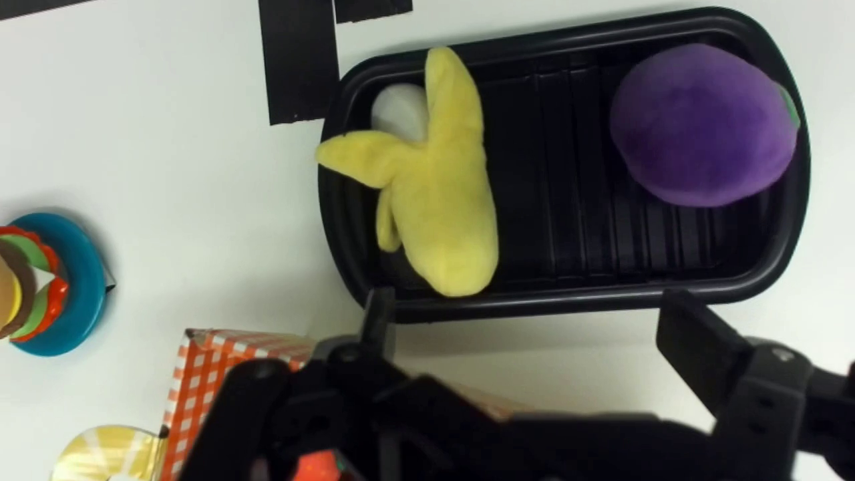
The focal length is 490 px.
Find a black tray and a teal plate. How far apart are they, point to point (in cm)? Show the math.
Black tray: at (554, 304), depth ~ 26.6 cm
Teal plate: at (87, 287), depth ~ 33.1 cm
Offset in the image plane ~ 29.9 cm
Depth offset = 33.1 - 26.6 = 6.5 cm
Distance = sqrt(offset in the image plane**2 + depth offset**2) = sqrt(29.9**2 + 6.5**2) = 30.6 cm
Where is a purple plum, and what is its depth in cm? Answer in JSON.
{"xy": [704, 127], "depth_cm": 19.1}
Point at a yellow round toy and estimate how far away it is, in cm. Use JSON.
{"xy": [107, 457], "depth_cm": 22.0}
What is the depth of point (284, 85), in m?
0.32
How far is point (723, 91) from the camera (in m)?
0.19
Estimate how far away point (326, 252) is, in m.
0.31
